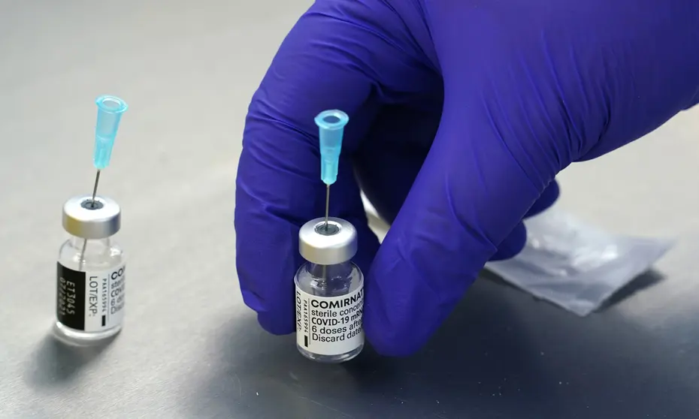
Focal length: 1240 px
**Question:** Can u tell how long the needle inserted in vial at (104,142) is
**Answer:** Approximately 4 centimetres.

**Question:** What's the span of the glass vaccine vial at (90,272) along its longest direction?
**Answer:** Approximately 3 centimetres.

**Question:** Is the glass vaccine vial at (90,272) small enough across to fit a 4 centimetres opening? Write 1 for yes and 0 for no.
**Answer:** 1

